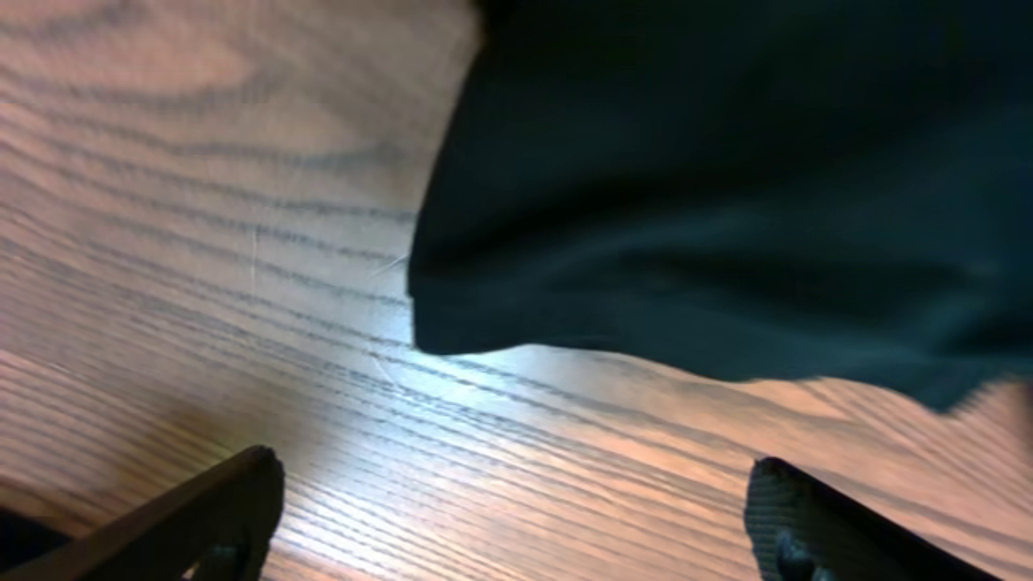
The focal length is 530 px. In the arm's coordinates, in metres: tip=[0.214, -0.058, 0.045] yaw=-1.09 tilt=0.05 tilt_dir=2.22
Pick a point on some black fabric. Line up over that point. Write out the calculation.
Black fabric: at (730, 204)
Spot straight below the gripper: (524, 326)
Offset right in the picture ≈ 0.048 m
Offset up in the picture ≈ 0.037 m
Picture right, in the arm's axes = (cos(yaw), sin(yaw)) = (cos(-1.09), sin(-1.09)) = (0.462, -0.887)
Picture up, in the arm's axes = (-sin(yaw), cos(yaw)) = (0.887, 0.462)
Move = offset right × picture right + offset up × picture up = 0.048 × (0.462, -0.887) + 0.037 × (0.887, 0.462) = (0.055, -0.025) m
New position = tip + move = (0.214, -0.058) + (0.055, -0.025) = (0.269, -0.083) m
Length of the move = √(0.055² + (-0.025)²) = 0.060 m
Lined up before moving (within 0.02 m)? 0.060 ≥ 0.02, so no
